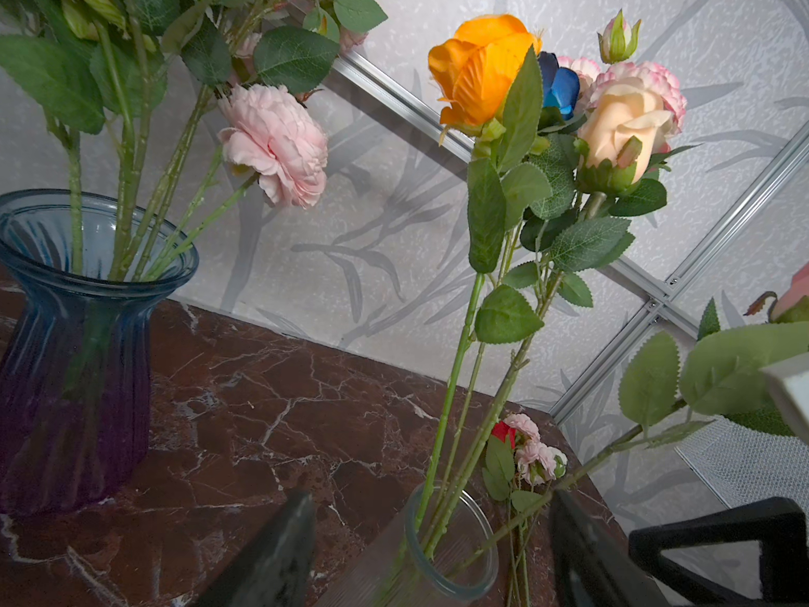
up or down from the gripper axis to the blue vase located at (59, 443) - down
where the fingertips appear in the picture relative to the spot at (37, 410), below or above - below
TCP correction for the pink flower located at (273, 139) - 3.7 in left, then 3.1 in up
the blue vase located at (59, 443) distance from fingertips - 12.1 in
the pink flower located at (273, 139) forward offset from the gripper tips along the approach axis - 7.1 in
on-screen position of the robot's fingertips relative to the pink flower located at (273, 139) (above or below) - below
